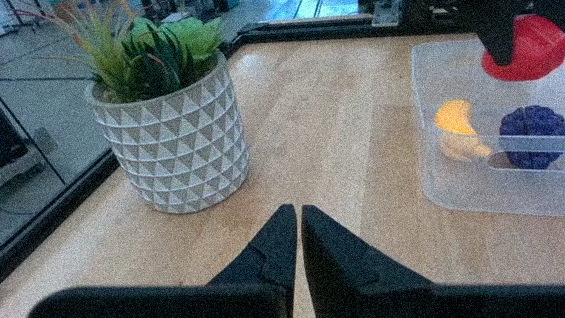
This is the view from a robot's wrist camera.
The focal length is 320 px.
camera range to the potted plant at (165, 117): 261 mm
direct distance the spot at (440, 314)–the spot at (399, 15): 757 mm
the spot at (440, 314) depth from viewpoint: 36 mm
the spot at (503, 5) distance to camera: 277 mm
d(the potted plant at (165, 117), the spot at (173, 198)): 90 mm
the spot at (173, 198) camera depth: 312 mm
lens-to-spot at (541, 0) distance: 302 mm
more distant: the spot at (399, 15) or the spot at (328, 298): The spot at (399, 15)
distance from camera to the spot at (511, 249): 252 mm
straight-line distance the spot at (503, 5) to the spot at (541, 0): 57 mm
